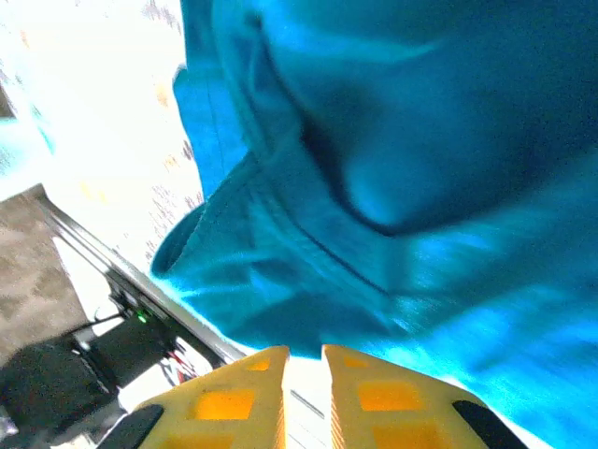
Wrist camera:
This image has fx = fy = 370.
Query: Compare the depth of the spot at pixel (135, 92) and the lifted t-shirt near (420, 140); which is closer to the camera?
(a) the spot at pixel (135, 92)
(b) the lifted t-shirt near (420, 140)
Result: b
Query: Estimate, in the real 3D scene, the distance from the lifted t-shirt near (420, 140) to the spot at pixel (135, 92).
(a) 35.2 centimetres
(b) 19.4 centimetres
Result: b
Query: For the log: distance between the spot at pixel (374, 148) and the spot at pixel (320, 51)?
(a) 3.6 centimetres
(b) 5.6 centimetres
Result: a
